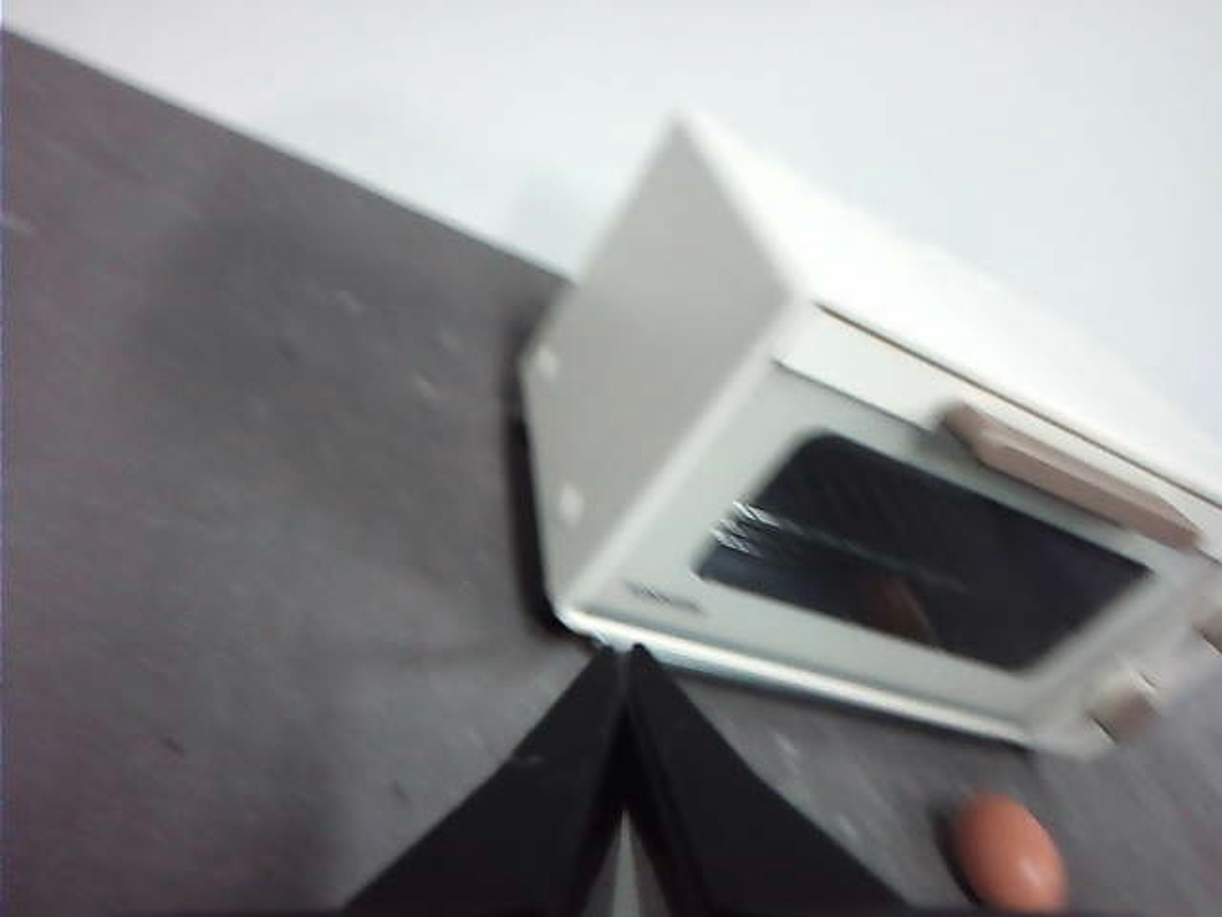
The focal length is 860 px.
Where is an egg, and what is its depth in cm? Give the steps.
Position in the image: (1007, 854)
Opposite edges: (955, 852), (1058, 852)
Apparent size = 1058 - 955 = 103 px
True size ~ 4.8 cm
Distance = focal length * true size / apparent size = 860 * 4.8 / 103 = 40.1 cm
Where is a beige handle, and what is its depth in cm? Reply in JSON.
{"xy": [999, 447], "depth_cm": 30.3}
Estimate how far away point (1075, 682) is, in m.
0.471
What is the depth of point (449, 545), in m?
0.409
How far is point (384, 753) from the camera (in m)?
0.309
